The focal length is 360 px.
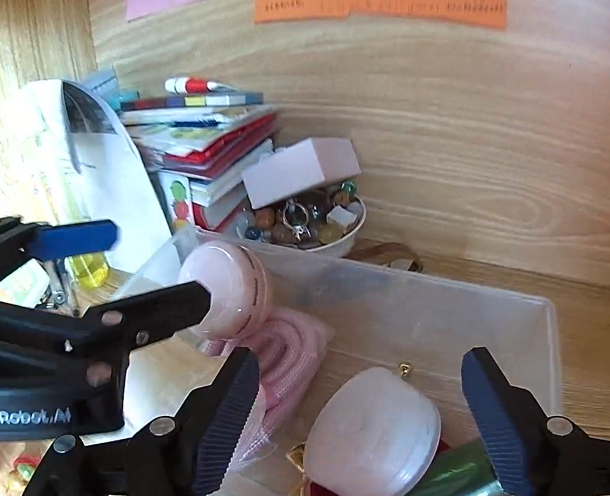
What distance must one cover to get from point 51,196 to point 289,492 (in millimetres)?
380

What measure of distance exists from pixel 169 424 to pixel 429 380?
0.630 ft

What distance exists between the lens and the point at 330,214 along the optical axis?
0.937 feet

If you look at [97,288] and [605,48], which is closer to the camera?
[605,48]

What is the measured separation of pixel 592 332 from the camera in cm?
22.2

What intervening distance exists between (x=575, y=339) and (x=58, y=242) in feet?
1.19

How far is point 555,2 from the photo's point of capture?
163 mm

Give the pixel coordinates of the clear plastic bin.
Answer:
[534,343]

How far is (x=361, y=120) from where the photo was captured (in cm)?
29.3

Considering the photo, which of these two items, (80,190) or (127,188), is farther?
(80,190)

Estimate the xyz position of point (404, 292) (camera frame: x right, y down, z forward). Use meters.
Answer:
(0.058, 0.026, 0.207)

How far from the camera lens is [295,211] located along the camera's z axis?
0.28 m

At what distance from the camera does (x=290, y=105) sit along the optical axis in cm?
31.4

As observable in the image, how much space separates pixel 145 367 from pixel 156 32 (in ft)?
1.14

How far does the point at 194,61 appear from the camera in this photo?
32.7cm

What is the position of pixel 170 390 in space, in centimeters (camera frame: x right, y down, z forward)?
(-6.2, 6.2, 14.4)

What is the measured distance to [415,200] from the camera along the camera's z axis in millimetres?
310

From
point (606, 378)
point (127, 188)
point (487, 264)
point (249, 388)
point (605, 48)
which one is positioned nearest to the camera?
point (249, 388)
